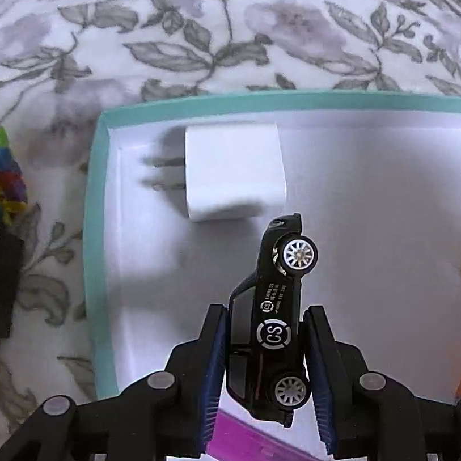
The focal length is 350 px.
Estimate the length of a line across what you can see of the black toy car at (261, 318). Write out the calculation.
Physical size: about 2.3 cm
Edges: (230, 317), (299, 320)
Size in the image = sqrt((299 - 230)^2 + (320 - 317)^2) = 69 px
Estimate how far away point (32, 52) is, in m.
0.19
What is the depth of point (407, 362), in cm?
15.0
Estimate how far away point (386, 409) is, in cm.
6.6
